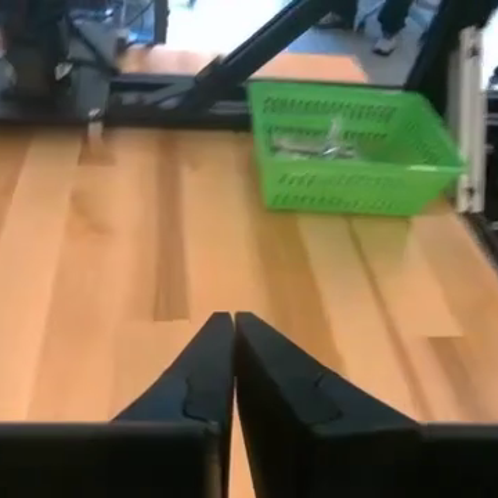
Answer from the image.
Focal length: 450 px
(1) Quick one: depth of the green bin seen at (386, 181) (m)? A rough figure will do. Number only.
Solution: 0.33
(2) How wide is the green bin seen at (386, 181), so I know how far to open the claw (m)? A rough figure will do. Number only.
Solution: 0.15
